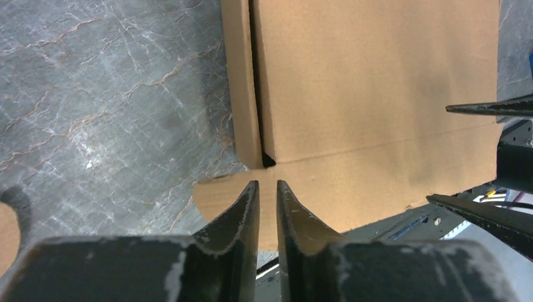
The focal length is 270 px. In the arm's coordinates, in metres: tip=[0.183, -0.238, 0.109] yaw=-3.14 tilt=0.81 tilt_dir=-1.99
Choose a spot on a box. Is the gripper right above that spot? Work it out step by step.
Box: at (350, 69)
Spot straight below the gripper: (222, 156)
Offset right in the image ≈ 0.076 m
Offset up in the image ≈ 0.069 m
Image right, in the arm's axes = (cos(yaw), sin(yaw)) = (cos(-3.14), sin(-3.14)) = (-1.000, -0.002)
Image up, in the arm's axes = (-sin(yaw), cos(yaw)) = (0.002, -1.000)
Move = offset right · image right + offset up · image up = 0.076 · (-1.000, -0.002) + 0.069 · (0.002, -1.000) = (-0.076, -0.069) m
Target = tip + move = (0.183, -0.238) + (-0.076, -0.069) = (0.107, -0.307) m
Distance to move = √((-0.076)² + (-0.069)²) = 0.103 m
Lined up (within 0.02 m)? 0.103 ≥ 0.02, so no
